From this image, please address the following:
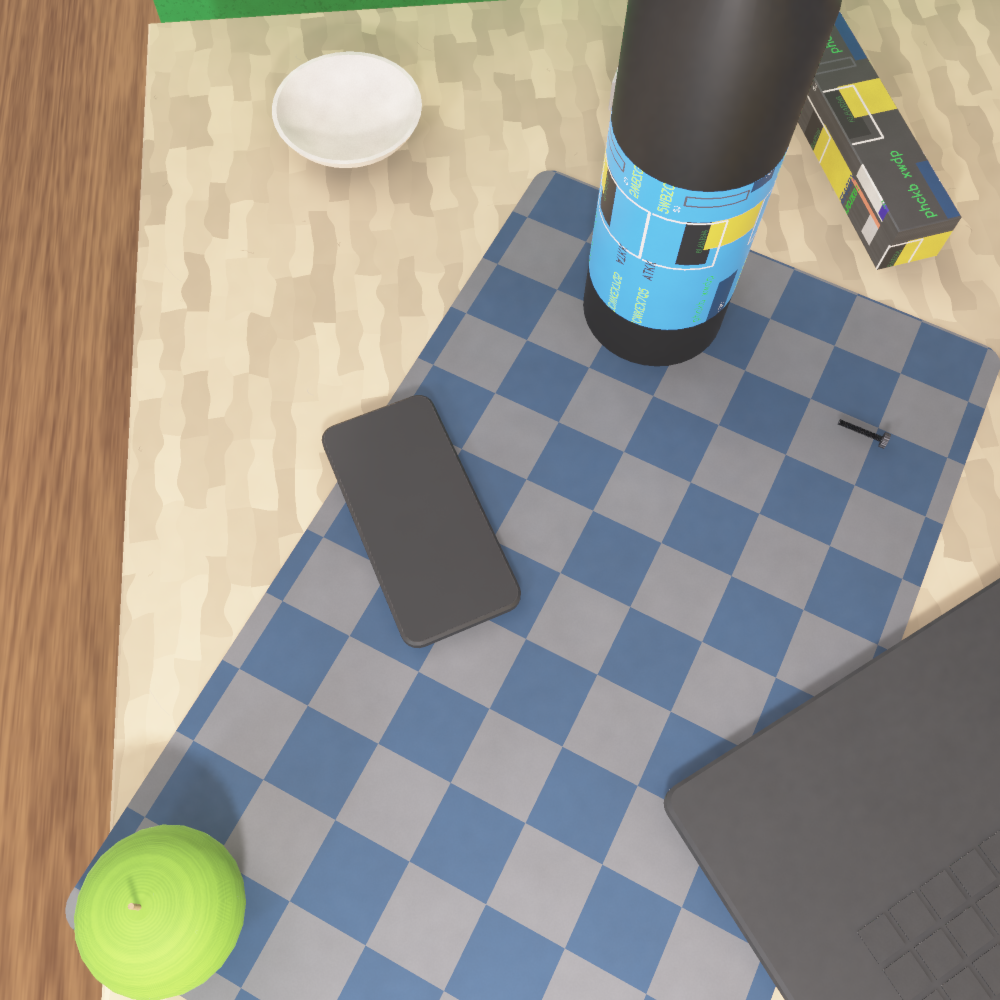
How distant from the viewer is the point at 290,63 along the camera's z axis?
714 mm

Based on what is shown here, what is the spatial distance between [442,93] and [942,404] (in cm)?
39.6

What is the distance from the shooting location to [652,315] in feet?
1.858

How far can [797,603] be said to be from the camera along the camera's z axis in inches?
21.74

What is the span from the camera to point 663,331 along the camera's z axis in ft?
1.899

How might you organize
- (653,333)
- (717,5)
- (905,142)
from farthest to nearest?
(905,142), (653,333), (717,5)

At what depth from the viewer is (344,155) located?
26.55 inches

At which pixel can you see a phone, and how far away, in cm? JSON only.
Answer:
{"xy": [420, 521], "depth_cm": 56.0}

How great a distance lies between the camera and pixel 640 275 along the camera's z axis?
21.24 inches

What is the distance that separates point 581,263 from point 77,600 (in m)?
0.983

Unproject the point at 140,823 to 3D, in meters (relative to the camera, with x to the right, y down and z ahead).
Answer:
(-0.180, 0.162, 0.501)

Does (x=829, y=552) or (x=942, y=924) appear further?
(x=829, y=552)

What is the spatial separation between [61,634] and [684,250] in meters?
1.105

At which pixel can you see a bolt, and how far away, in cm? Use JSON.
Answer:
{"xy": [867, 433], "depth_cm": 59.0}

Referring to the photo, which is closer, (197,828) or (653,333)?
(197,828)

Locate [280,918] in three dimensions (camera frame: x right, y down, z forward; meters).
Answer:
(-0.106, 0.202, 0.484)

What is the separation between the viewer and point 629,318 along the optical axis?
0.577 metres

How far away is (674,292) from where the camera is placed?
0.544 meters

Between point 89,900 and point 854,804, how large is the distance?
35.9 cm
